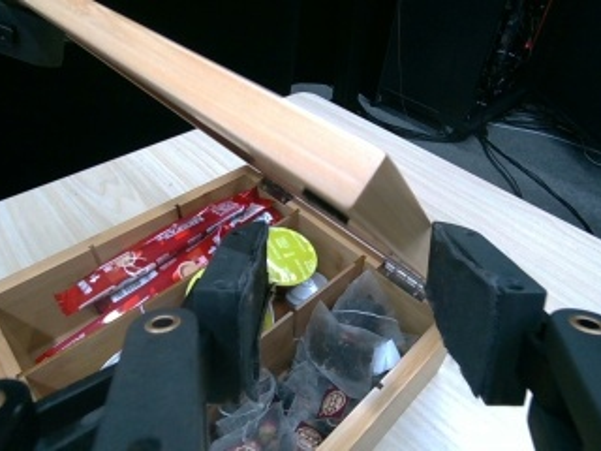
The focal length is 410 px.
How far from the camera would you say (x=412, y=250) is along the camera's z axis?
102mm

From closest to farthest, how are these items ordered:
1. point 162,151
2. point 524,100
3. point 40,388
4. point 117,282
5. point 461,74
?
1. point 40,388
2. point 117,282
3. point 162,151
4. point 461,74
5. point 524,100

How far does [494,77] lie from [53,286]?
184.2cm

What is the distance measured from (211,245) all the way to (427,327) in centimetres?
16.2

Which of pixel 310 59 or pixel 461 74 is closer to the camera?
pixel 461 74

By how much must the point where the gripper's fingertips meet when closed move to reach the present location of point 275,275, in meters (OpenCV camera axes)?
(-0.030, 0.028, 0.172)

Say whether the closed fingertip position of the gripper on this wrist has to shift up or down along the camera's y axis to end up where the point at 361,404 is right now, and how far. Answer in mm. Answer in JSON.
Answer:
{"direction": "down", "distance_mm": 89}

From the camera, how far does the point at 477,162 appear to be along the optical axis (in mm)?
1663

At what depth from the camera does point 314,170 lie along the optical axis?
0.073 m

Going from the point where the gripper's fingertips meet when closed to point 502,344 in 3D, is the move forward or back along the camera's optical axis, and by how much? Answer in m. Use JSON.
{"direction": "back", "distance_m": 0.041}

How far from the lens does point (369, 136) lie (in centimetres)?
57.2

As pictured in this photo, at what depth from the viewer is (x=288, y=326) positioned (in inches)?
10.31

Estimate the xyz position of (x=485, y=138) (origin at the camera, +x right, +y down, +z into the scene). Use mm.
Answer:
(826, -390, 1792)

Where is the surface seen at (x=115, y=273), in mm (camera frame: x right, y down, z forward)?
(-123, 32, 274)

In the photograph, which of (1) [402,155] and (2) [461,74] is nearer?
(1) [402,155]

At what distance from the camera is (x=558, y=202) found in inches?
59.12

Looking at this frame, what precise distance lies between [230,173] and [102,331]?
0.172m

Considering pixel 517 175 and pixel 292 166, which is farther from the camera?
pixel 517 175

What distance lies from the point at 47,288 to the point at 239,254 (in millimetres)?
263

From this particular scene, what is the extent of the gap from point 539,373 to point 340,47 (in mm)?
1759

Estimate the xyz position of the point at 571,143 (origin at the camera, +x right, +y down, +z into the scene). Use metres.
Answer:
(1.248, -0.376, 1.826)

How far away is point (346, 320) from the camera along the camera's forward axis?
0.269 metres

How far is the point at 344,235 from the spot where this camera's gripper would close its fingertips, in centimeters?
19.9

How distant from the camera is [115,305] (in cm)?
27.2

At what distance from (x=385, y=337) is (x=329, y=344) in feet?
0.135

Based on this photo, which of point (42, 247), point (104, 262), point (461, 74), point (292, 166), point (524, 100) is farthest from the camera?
point (524, 100)

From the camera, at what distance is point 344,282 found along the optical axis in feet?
0.947
